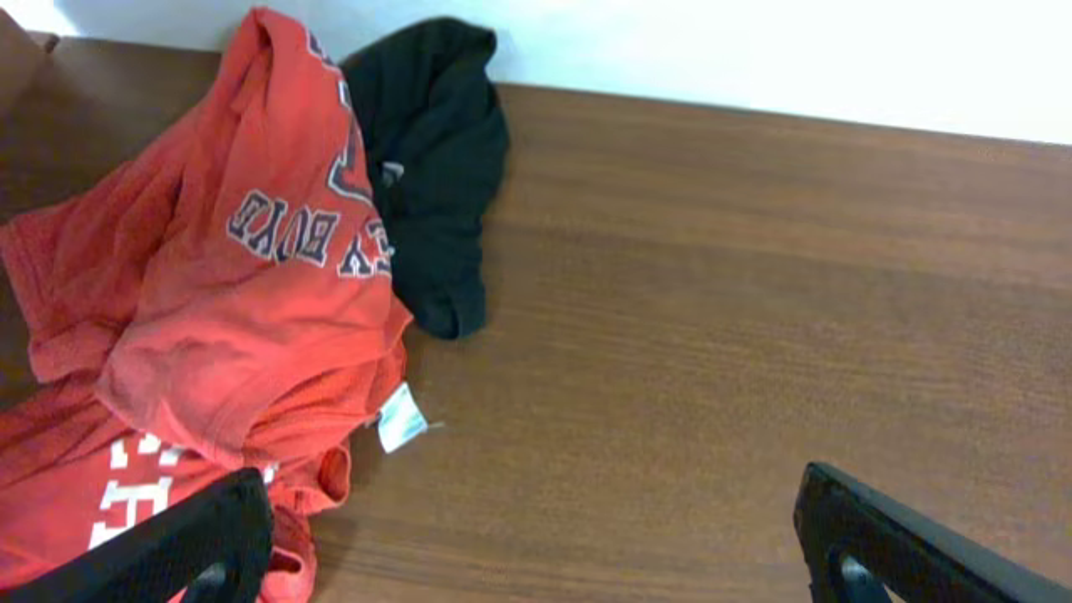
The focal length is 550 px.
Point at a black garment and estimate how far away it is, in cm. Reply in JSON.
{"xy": [422, 92], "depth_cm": 43.1}
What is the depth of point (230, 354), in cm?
31.2
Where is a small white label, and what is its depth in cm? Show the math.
Position in the image: (404, 424)
Edge pixels: (388, 401), (408, 440)
Apparent span = √((408 − 388)² + (440 − 401)²) = 44 px
Real span ≈ 3.0 cm
Depth = focal length × real span ÷ apparent span = 550 × 3.0 ÷ 44 = 37.5 cm
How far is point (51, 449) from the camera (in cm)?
31.8
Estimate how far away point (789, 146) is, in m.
0.471
